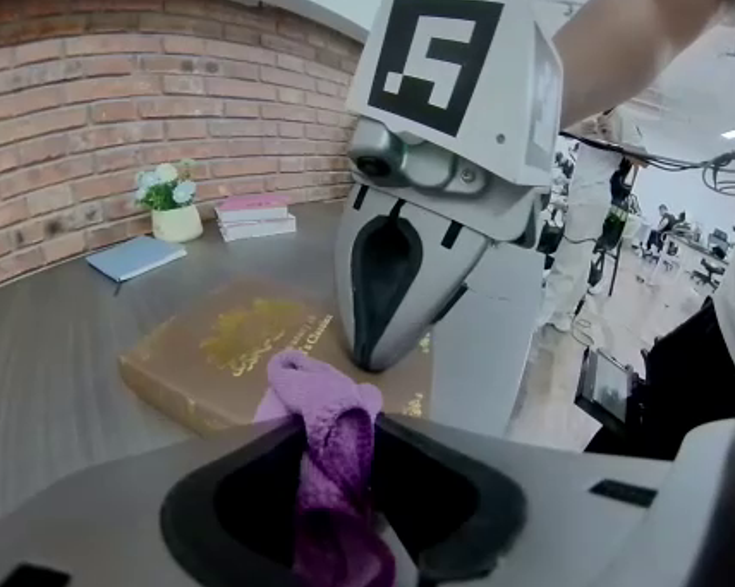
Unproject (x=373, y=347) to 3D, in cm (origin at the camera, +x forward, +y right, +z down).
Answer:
(15.4, 0.4, 3.2)

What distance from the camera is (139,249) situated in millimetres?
414

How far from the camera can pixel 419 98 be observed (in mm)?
88

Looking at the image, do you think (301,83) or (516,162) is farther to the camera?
(301,83)

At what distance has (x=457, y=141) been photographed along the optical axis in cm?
8.5

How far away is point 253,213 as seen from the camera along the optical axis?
526 millimetres

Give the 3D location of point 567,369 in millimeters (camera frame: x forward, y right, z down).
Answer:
(1393, 1239, 466)

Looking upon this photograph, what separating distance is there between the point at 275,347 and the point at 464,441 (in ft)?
0.450

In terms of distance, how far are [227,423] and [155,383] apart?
67 millimetres

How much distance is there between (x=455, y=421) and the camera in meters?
0.185

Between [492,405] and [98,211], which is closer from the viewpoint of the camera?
[492,405]

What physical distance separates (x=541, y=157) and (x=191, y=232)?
2.073 ft

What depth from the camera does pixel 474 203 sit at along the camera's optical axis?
0.114 m

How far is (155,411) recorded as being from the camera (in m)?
0.152

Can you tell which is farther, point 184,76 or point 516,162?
point 184,76

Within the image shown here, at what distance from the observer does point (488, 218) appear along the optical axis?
0.366 feet

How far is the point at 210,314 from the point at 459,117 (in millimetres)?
223
